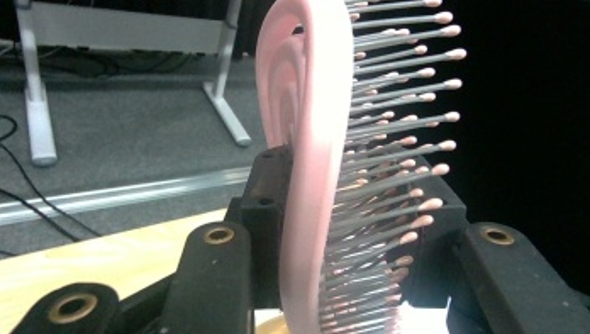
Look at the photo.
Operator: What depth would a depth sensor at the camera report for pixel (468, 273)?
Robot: 0.07 m
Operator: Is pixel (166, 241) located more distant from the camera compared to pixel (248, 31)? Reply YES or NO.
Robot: NO
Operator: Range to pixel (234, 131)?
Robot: 1.64 m
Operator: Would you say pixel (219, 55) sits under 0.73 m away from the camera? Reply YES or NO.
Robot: NO
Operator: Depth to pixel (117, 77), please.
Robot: 1.78 m
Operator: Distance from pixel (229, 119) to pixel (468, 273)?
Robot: 1.68 m
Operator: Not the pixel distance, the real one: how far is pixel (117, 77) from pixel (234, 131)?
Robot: 0.66 m
